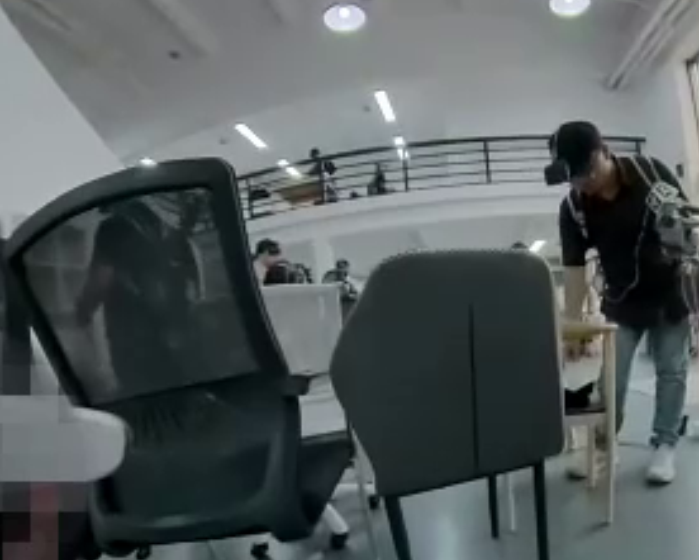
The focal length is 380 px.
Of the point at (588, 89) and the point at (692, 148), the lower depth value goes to the point at (692, 148).
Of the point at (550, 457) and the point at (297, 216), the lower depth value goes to the point at (550, 457).
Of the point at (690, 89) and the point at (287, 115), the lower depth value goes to the point at (690, 89).
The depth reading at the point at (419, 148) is 17 ft.
